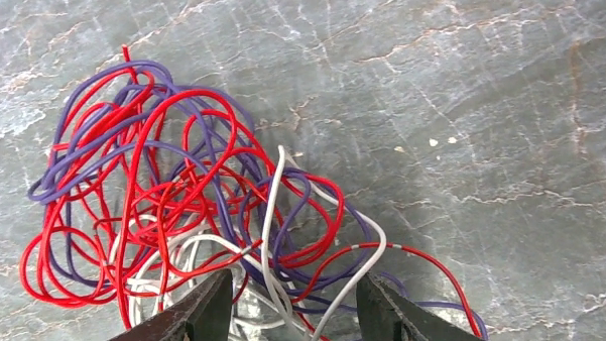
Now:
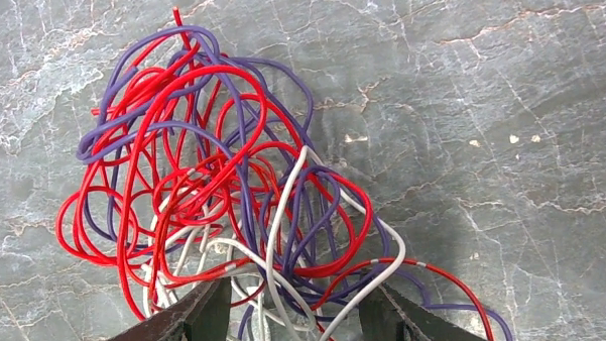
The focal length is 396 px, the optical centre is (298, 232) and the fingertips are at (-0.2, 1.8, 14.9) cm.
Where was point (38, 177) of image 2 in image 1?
out of view
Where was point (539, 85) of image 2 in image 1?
[449, 92]
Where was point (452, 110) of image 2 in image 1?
[376, 121]
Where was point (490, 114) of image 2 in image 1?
[410, 122]
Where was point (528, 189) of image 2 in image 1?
[451, 186]
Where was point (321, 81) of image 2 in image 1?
[255, 104]
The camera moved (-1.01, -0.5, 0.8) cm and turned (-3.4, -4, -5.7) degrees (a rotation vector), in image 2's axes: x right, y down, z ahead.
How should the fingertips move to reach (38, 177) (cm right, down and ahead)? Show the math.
Same point in image 1: out of view, so can't triangulate
Depth ≈ 20.1 cm
Right of the camera ≈ -13.4 cm
Down from the camera ≈ -2.9 cm
Offset = (right, down, depth) − fingertips = (-13.4, -2.9, 20.1) − (-0.2, 1.8, 14.9) = (-13.2, -4.7, 5.2) cm
Is that point where the fingertips would close? no
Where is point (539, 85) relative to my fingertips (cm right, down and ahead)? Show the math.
Same point in image 1: (449, 92)
Lens distortion: small
Corrected for the turn = (449, 92) rotated by (3.4, 4, 5.7) degrees = (501, 78)
Disparity in x = 501 − 539 = -38 px
Pixels from centre = 501 − 298 = 203 px
Depth = (focal length × move right − pixels from centre × move ahead) / disparity = (396 × (-1.01) − 203 × 0.8) / (-38) = (-399.96 − 162.4) / (-38) = -562.36 / (-38) = 14.8 cm
Right of the camera ≈ 9.2 cm
Down from the camera ≈ -5.6 cm
Offset = (right, down, depth) − fingertips = (9.2, -5.6, 14.8) − (-0.2, 1.8, 14.9) = (9.4, -7.4, -0.1) cm
Is that point where the fingertips would close? no
